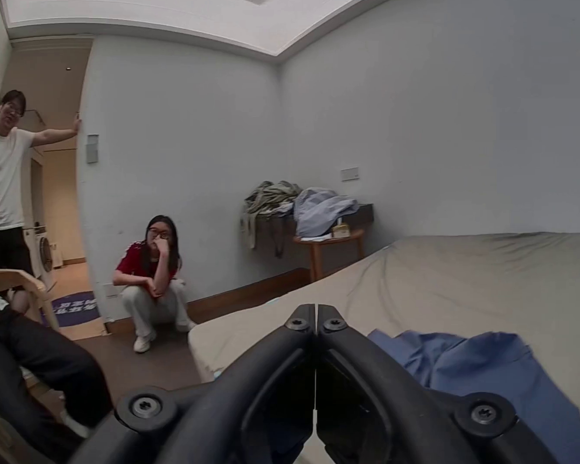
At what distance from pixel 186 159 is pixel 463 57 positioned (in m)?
2.109

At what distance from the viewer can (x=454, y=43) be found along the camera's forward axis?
997mm

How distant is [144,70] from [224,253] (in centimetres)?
166.6

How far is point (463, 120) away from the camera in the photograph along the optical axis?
1.121 m

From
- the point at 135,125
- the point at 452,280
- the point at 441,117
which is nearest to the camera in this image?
the point at 452,280

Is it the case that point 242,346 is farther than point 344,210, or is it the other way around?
point 344,210

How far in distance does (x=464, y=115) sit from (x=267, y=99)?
1.835 metres

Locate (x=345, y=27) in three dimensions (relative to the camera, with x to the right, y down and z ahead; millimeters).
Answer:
(434, -1746, 1580)

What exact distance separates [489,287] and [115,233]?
2.079 m

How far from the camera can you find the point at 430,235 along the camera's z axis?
1.456 metres

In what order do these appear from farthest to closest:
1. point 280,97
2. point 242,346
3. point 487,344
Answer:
1. point 280,97
2. point 242,346
3. point 487,344

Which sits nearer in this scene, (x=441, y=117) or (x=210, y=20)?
(x=441, y=117)

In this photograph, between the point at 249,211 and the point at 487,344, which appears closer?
the point at 487,344

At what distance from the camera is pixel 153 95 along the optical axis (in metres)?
1.571

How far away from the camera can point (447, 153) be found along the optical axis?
49.48 inches

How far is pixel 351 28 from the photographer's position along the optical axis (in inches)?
60.65

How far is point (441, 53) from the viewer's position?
1.085 metres

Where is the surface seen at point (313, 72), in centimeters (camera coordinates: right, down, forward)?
(19.1, -147.4, 195.9)

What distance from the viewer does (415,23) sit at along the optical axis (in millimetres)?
1138

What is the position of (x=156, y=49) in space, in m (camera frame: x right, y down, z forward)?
(-1.190, -1.462, 1.510)

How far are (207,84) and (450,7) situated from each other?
6.677 ft

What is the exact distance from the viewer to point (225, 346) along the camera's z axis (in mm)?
608

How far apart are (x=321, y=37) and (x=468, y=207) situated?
194.8cm
